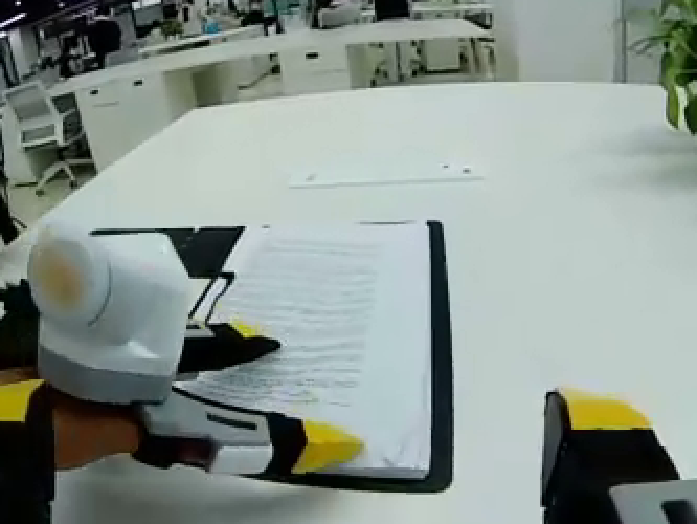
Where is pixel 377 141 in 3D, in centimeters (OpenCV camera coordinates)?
(5.3, -20.7, 74.6)

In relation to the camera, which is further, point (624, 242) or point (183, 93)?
point (183, 93)

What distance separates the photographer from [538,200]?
0.52 meters

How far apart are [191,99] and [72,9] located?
12.529ft

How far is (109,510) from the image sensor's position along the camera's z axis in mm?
227

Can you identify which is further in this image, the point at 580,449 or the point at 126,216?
the point at 126,216

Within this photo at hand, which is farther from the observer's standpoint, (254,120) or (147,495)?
(254,120)

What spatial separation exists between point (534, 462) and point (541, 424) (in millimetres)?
30

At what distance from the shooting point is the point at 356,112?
922 millimetres

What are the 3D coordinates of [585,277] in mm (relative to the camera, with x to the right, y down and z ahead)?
(228, 21, 382)

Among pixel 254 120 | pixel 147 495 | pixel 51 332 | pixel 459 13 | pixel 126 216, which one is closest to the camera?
pixel 51 332

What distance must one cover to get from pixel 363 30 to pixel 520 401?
2.94m

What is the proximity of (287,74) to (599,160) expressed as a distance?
209.4 centimetres

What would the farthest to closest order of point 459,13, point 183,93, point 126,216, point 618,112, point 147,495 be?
point 459,13 > point 183,93 > point 618,112 > point 126,216 > point 147,495

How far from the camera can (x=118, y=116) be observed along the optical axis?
8.093ft

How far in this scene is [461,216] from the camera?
1.642ft

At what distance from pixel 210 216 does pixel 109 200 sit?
0.24 metres

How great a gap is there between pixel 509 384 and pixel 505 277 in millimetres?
128

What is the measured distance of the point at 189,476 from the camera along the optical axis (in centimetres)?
25.6

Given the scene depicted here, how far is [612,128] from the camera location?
0.70 m

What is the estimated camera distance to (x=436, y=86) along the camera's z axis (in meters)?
1.06

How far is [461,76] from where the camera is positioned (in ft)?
14.18

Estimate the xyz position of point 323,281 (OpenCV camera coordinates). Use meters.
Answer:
(-0.023, 0.019, 0.411)
